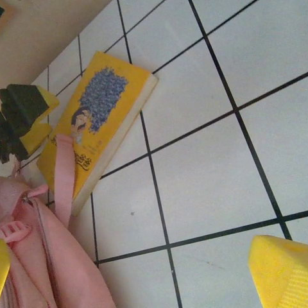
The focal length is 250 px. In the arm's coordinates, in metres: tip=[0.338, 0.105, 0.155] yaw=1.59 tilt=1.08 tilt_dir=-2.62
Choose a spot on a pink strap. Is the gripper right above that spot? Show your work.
Pink strap: at (64, 176)
Spot straight below the gripper: (255, 257)
Gap right in the image ≈ -0.204 m
Gap up in the image ≈ 0.106 m
Image right, in the arm's axes = (cos(yaw), sin(yaw)) = (cos(1.59), sin(1.59)) = (-0.019, 1.000)
Image up, in the arm's axes = (-sin(yaw), cos(yaw)) = (-1.000, -0.019)
Move = gap right × image right + gap up × image up = -0.204 × (-0.019, 1.000) + 0.106 × (-1.000, -0.019) = (-0.102, -0.206) m
Target = tip + move = (0.338, 0.105) + (-0.102, -0.206) = (0.236, -0.101) m
Distance to move = √((-0.102)² + (-0.206)²) = 0.230 m
Lined up (within 0.02 m)? 0.230 ≥ 0.02, so no
